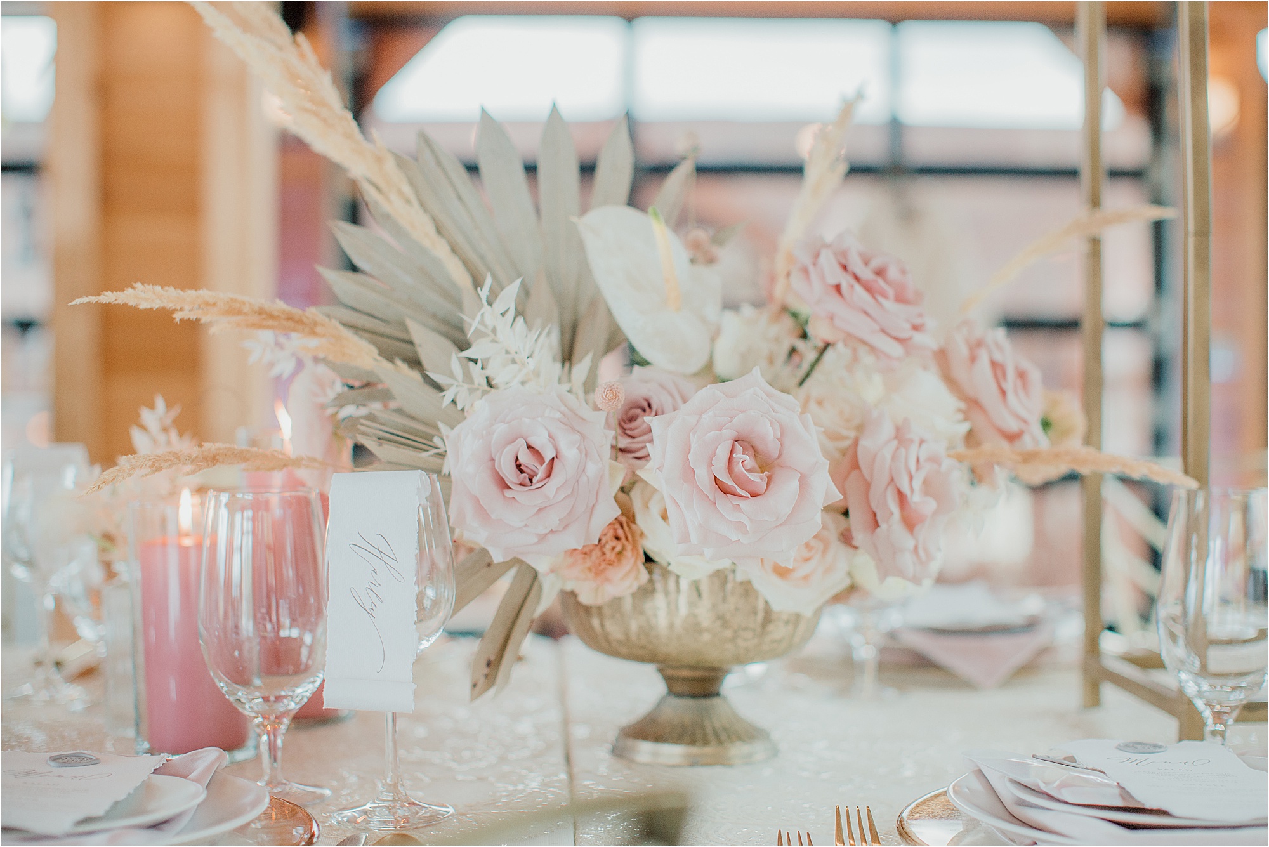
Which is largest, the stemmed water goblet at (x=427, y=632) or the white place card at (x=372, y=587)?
The stemmed water goblet
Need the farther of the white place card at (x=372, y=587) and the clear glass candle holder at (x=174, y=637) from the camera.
The clear glass candle holder
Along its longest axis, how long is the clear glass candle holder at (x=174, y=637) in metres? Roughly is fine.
About 0.18 m
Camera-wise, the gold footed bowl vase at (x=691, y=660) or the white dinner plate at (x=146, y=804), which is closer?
The white dinner plate
